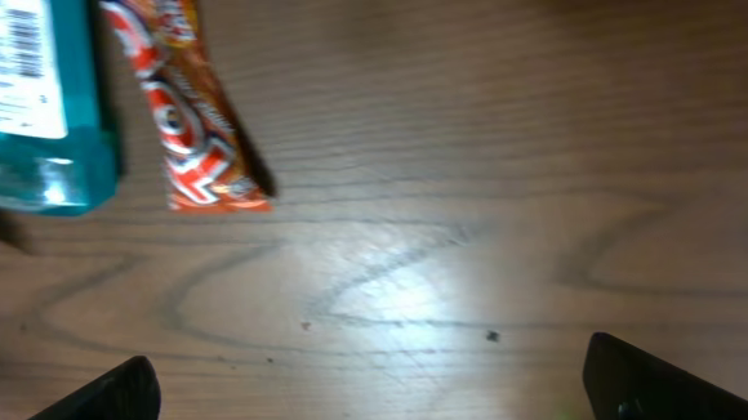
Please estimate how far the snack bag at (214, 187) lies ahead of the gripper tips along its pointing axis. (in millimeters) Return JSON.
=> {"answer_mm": 111}
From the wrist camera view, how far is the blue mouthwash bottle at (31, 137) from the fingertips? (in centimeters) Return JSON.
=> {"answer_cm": 18.4}
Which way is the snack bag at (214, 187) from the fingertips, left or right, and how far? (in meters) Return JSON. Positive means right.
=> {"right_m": -0.067}
